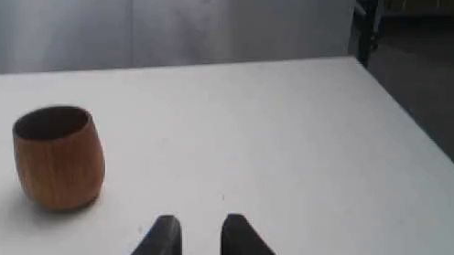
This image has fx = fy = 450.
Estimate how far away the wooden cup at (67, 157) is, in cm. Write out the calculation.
Actual size ≈ 7.6 cm
Opposite edges: (17, 166), (103, 152)
Apparent size = sqrt((103 - 17)^2 + (166 - 152)^2) = 87 px
Distance = focal length * actual size / apparent size = 450 * 7.6 / 87 = 39.3 cm
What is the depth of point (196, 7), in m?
0.808
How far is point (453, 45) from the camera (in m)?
2.769
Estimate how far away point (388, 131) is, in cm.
52.4
